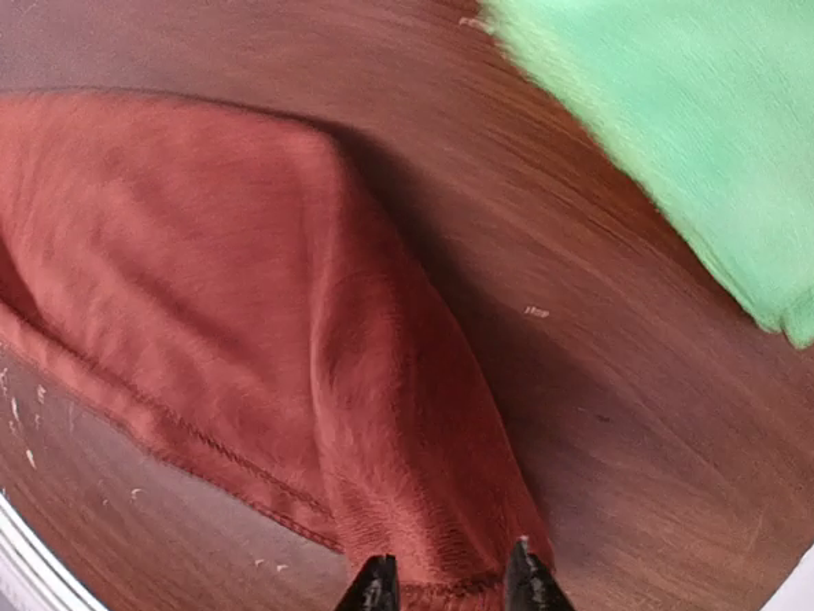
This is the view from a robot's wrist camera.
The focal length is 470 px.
Getting the TCP in line with the green towel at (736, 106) takes 74 mm right and 101 mm up.
Counting only the direction the gripper points, the green towel is ahead of the jaw tips by 48 mm.
